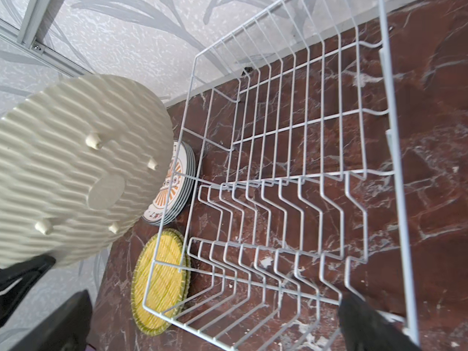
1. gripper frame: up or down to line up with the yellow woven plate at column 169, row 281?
down
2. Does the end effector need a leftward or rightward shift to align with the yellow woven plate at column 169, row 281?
left
